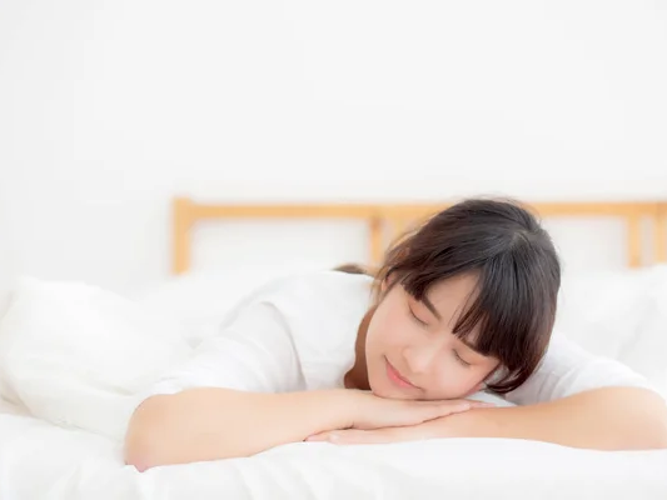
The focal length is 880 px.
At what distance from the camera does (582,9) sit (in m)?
2.30

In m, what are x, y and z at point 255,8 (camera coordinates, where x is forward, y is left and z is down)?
(2.31, 0.20, -0.64)

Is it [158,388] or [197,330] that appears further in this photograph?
[197,330]

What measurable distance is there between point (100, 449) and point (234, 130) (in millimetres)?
1480

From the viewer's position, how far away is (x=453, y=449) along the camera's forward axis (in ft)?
2.63

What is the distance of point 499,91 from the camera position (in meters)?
2.31

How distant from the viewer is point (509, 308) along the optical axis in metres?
0.94

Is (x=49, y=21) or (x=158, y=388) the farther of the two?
(x=49, y=21)

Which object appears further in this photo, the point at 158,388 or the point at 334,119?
the point at 334,119

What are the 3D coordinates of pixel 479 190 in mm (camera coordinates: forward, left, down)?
(2294, -382, -155)

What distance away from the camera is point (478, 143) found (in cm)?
230

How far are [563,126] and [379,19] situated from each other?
56cm

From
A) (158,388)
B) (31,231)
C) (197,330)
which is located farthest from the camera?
(31,231)

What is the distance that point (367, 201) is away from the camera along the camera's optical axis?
2.29m

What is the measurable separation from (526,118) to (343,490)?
5.69 ft

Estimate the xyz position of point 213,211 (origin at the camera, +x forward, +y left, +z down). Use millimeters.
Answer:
(2236, 305, -97)

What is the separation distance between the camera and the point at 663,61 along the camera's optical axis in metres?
2.29

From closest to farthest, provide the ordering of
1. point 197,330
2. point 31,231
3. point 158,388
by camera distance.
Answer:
1. point 158,388
2. point 197,330
3. point 31,231

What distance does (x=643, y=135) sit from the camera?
7.51 feet

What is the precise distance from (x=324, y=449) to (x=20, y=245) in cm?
166

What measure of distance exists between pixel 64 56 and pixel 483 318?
1.69 meters

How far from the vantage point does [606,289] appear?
5.16 feet

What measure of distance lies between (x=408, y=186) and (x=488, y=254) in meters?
1.36
